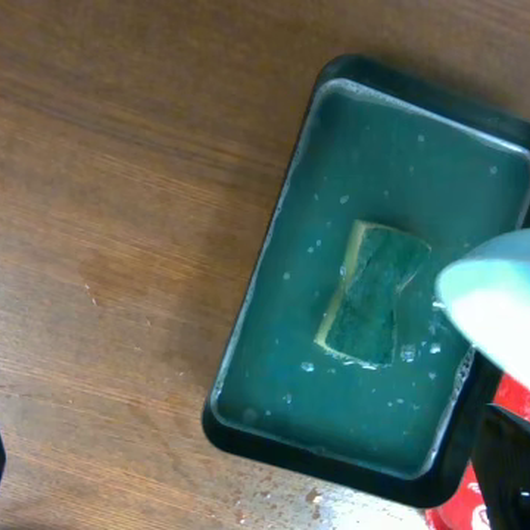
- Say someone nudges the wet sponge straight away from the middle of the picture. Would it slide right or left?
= right
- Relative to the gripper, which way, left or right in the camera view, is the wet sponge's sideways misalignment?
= right
